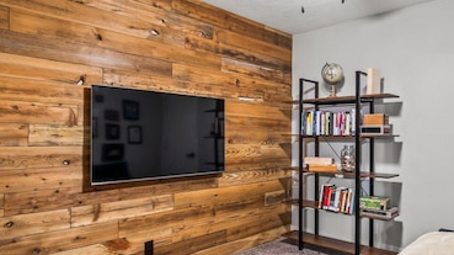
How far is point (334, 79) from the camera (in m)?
3.859
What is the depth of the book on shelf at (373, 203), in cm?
335.5
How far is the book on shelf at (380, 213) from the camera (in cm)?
333.1
